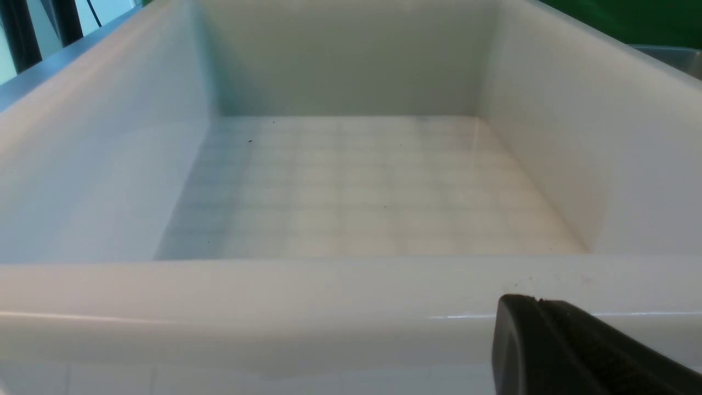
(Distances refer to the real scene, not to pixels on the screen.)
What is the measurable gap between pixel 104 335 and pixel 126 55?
0.249m

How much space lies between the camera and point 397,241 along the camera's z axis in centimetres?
38.1

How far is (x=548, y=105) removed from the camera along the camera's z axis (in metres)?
0.430

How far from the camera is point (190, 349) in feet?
0.427

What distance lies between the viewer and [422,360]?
0.443 ft

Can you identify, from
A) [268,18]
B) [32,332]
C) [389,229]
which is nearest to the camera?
[32,332]

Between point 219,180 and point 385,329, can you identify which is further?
point 219,180

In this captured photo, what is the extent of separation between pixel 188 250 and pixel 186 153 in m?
0.117

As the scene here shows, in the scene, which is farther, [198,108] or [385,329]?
[198,108]

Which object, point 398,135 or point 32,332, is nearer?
point 32,332

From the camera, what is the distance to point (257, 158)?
0.475 meters

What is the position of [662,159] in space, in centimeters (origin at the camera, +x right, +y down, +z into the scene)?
(18.3, -2.6, 29.6)

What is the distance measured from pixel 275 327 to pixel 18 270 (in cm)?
7.3

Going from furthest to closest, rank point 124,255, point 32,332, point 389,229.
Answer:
point 389,229 > point 124,255 > point 32,332

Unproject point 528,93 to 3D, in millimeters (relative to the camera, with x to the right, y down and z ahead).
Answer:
(165, -104, 468)

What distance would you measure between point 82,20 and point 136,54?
82.2 cm

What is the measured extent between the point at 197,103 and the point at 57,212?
0.276 m

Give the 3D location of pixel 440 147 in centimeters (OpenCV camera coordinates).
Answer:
(9.1, -5.9, 51.7)

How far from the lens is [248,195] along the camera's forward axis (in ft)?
1.385

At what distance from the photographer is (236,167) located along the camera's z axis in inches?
18.08

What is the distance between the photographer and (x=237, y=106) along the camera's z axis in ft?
1.886

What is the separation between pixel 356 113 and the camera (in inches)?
23.36

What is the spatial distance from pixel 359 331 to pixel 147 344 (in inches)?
2.17
